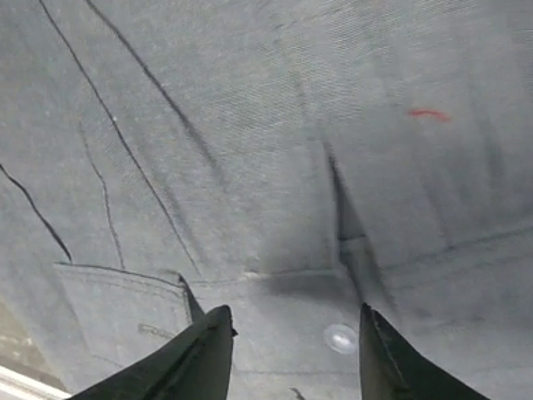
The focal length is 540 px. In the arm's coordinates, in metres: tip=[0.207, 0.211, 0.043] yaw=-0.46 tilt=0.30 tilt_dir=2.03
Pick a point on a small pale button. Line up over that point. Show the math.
Small pale button: at (339, 336)
Going straight down, the gripper lands at: (319, 251)
Error right in the image ≈ 0.007 m
Error up in the image ≈ -0.038 m
Image right, in the arm's axes = (cos(yaw), sin(yaw)) = (cos(-0.46), sin(-0.46)) = (0.896, -0.444)
Image up, in the arm's axes = (-sin(yaw), cos(yaw)) = (0.444, 0.896)
Move = error right × image right + error up × image up = 0.007 × (0.896, -0.444) + (-0.038) × (0.444, 0.896) = (-0.011, -0.037) m
Goal = tip + move = (0.207, 0.211) + (-0.011, -0.037) = (0.196, 0.174) m
Length of the move = √((-0.011)² + (-0.037)²) = 0.039 m
Lined up before the move (within 0.02 m)? 0.039 ≥ 0.02, so no
